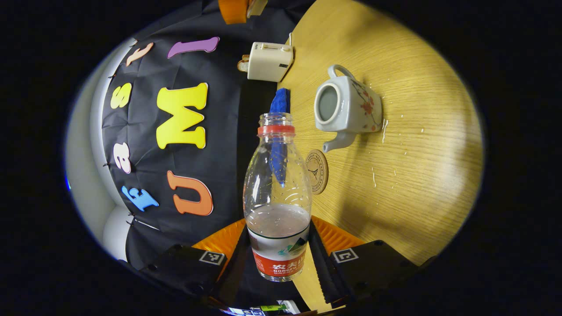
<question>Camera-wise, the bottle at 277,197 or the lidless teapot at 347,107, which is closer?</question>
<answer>the bottle</answer>
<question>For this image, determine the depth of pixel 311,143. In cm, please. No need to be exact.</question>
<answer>38cm</answer>
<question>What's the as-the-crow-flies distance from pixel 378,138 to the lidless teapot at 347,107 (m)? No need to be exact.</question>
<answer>0.09m</answer>
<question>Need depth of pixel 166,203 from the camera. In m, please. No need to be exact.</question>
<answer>0.60m</answer>
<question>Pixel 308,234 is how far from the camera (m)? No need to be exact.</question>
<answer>0.11m</answer>
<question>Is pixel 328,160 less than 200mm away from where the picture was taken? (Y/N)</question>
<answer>N</answer>
